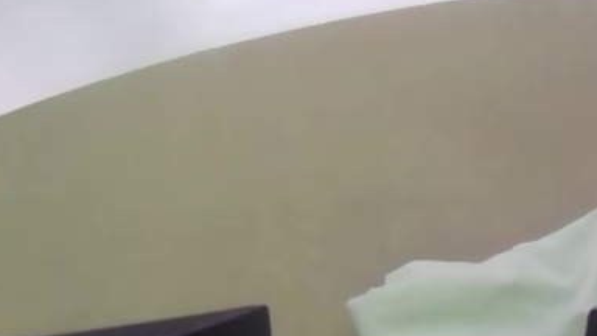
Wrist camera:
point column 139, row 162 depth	409 mm
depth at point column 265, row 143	400 mm
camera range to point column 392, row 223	363 mm
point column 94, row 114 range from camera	433 mm
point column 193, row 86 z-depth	429 mm
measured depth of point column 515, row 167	366 mm
